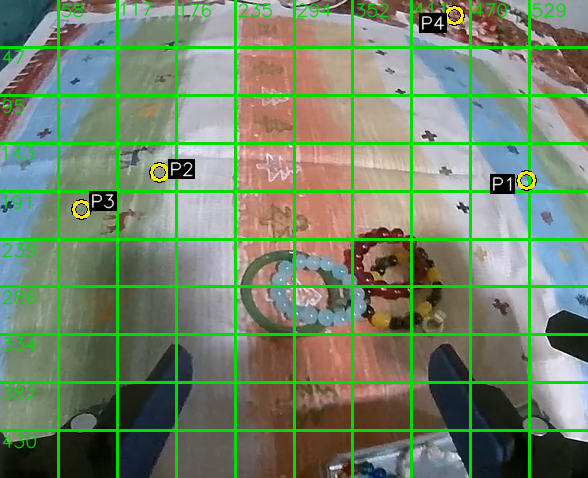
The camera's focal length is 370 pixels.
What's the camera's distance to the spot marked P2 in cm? 33.0
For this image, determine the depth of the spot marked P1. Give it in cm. 42.0
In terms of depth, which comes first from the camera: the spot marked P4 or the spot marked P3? spot marked P3
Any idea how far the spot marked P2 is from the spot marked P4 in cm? 84.2
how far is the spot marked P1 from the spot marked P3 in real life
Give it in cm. 51.7
